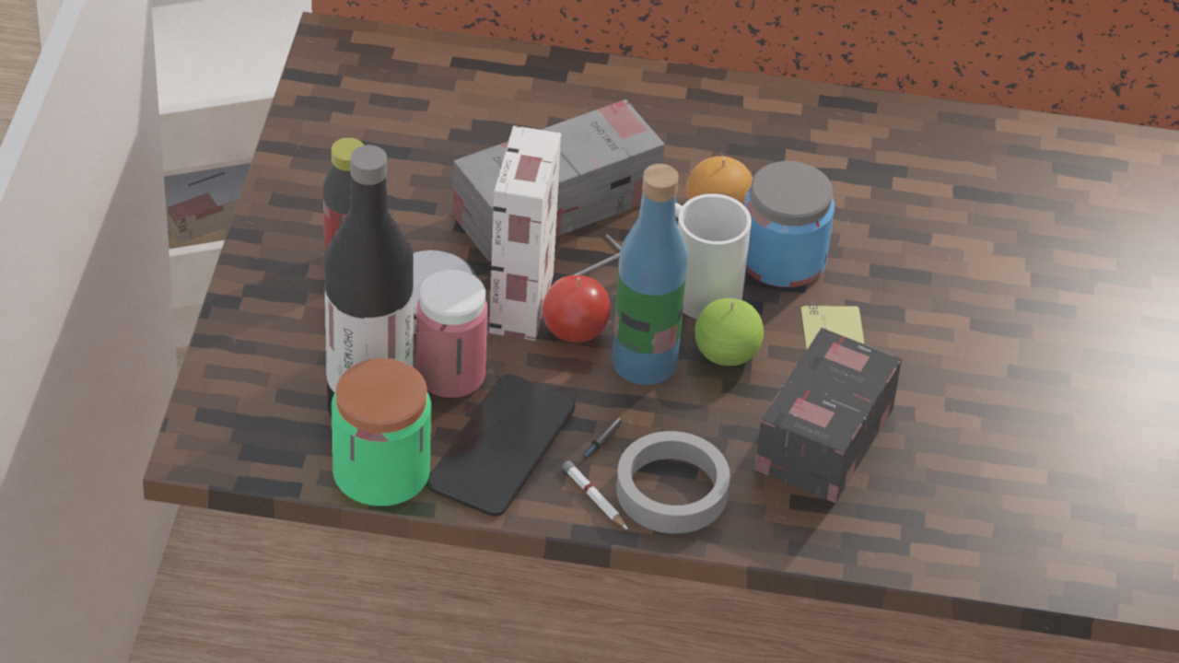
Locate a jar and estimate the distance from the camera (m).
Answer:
(788, 224), 2.812 m

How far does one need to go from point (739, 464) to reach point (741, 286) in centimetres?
19.8

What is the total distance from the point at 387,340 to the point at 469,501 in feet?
0.520

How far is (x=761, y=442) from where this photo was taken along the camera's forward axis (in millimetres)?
2684

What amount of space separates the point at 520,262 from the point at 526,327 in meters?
0.081

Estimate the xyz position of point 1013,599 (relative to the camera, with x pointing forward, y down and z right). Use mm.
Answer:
(2624, 229, 364)

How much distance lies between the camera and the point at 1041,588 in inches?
103.67

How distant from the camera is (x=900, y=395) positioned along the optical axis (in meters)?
2.785

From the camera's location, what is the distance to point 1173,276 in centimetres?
291.0

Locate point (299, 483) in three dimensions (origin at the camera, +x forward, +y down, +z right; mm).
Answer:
(2676, 133, -253)

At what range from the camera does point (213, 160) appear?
11.391 feet

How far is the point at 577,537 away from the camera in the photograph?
2.649m

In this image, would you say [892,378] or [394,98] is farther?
[394,98]

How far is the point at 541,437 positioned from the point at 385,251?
0.249 m

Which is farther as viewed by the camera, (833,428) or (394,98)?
(394,98)

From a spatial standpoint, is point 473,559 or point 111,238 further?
point 473,559

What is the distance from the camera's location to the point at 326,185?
2784 millimetres

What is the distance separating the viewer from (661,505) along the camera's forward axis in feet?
8.682

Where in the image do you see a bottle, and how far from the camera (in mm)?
(367, 277), 2582 mm
